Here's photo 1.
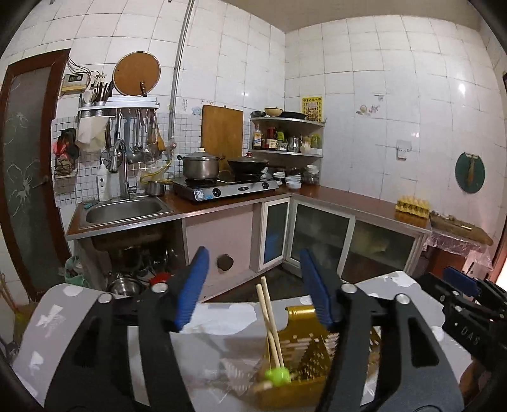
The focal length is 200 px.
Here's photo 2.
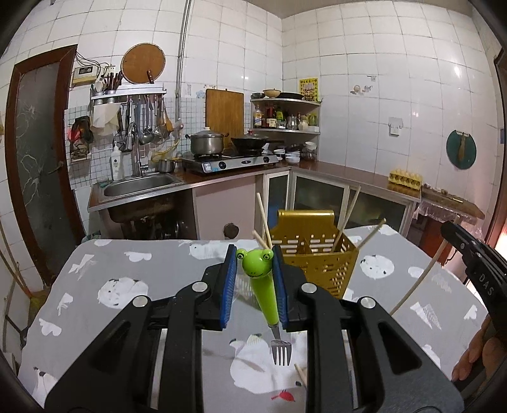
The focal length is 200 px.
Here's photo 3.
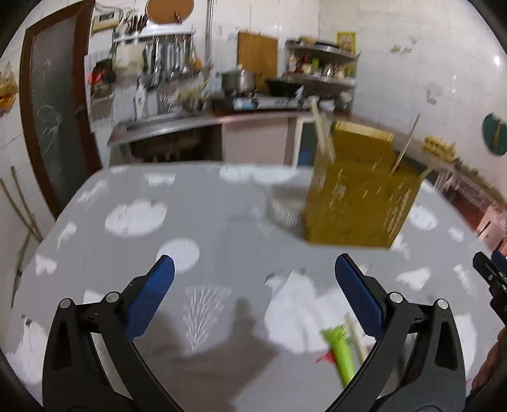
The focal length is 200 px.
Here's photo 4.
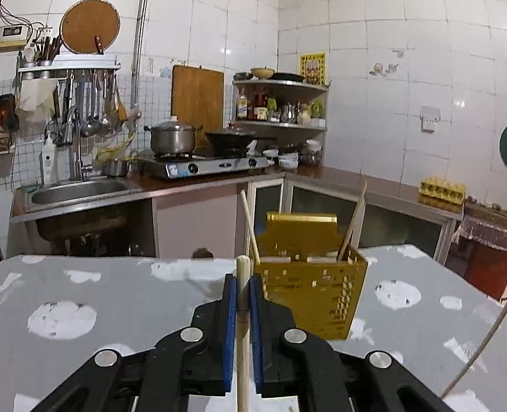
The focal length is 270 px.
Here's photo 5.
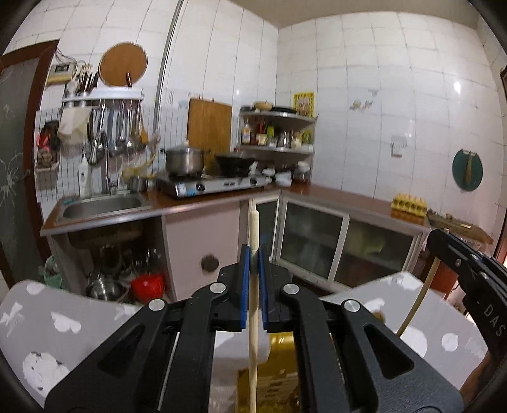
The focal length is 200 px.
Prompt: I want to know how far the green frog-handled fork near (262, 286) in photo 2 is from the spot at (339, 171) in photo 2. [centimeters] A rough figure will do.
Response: 161

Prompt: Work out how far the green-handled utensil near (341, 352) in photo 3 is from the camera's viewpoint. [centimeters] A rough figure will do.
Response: 14

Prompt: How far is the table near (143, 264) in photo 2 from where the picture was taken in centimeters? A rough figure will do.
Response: 40

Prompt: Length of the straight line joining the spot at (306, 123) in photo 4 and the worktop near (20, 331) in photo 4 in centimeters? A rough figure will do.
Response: 206

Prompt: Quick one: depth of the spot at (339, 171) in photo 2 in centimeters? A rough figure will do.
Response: 152

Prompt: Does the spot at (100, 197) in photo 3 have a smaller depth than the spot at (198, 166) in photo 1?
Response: Yes.

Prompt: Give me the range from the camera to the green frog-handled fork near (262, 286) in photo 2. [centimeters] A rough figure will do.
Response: 12

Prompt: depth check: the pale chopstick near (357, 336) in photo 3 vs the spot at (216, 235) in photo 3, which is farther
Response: spot at (216, 235) in photo 3

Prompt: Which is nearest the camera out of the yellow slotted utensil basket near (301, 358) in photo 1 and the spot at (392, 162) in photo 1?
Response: yellow slotted utensil basket near (301, 358) in photo 1

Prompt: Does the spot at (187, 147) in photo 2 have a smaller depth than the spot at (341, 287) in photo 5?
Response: No.

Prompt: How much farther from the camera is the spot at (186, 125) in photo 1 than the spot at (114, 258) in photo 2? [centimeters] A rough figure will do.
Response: 100

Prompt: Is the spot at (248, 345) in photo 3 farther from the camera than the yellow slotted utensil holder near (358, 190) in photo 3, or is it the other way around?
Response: yellow slotted utensil holder near (358, 190) in photo 3

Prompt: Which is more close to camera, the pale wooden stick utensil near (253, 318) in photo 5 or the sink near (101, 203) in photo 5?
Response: pale wooden stick utensil

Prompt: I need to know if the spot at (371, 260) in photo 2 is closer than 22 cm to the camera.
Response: No.

